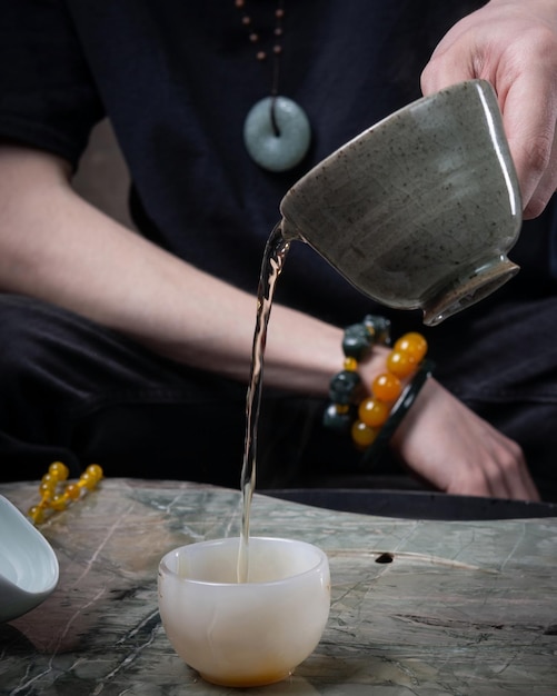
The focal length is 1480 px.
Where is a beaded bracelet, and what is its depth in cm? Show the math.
Location: (384, 388)
Edge pixels: (354, 441), (406, 334)
Span in pixels = sqrt((406 - 354)**2 + (441 - 334)**2) = 119 px
Actual span ~ 6.8 cm
Distance from the camera = focal length * actual span / span in pixels = 1480 * 6.8 / 119 = 84.6 cm
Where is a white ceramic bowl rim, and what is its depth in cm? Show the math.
Location: (236, 540)
Edge pixels: (160, 565), (325, 558)
Span in pixels = sqrt((325 - 160)**2 + (565 - 558)**2) = 165 px
Actual span ~ 5.8 cm
Distance from the camera = focal length * actual span / span in pixels = 1480 * 5.8 / 165 = 52.0 cm
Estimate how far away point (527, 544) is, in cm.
62.6
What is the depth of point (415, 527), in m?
0.65
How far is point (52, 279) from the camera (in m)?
0.92
